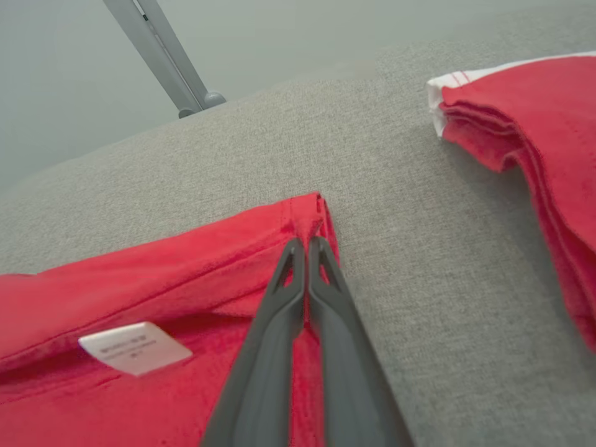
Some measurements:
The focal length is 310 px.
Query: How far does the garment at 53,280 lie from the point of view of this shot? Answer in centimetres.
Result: 16.5 cm.
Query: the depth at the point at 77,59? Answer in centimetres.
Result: 52.3 cm.
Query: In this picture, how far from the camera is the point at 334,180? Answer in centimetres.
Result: 17.5 cm.
